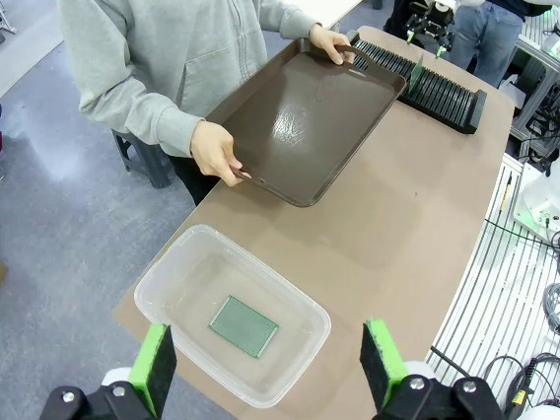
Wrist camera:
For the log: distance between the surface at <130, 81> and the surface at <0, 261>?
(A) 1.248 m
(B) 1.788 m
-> B
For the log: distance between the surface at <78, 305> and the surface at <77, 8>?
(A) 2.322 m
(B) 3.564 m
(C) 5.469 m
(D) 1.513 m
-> D
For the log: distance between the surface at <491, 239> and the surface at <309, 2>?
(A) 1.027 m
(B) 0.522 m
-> A
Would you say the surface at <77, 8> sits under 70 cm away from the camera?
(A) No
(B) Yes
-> B
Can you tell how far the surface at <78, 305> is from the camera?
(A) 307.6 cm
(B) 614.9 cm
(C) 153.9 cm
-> C
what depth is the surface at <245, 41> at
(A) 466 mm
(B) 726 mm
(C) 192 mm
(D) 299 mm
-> B
